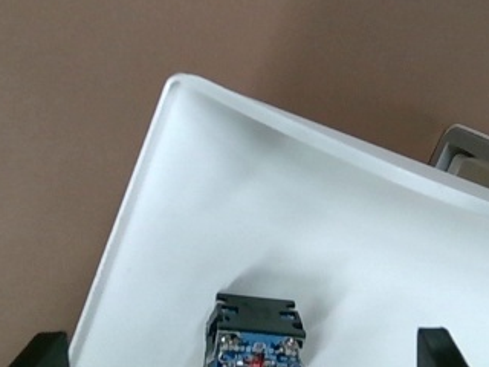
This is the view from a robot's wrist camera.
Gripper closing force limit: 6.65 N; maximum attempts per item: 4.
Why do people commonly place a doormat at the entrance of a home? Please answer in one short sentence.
A doormat allows people to wipe dirt and moisture from their shoes before entering.

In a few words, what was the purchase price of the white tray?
The photo cannot show that.

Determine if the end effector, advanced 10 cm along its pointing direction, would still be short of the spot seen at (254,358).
No

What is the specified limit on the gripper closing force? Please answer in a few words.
6.65 N

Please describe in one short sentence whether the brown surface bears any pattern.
The brown surface appears plain, without any bold pattern.

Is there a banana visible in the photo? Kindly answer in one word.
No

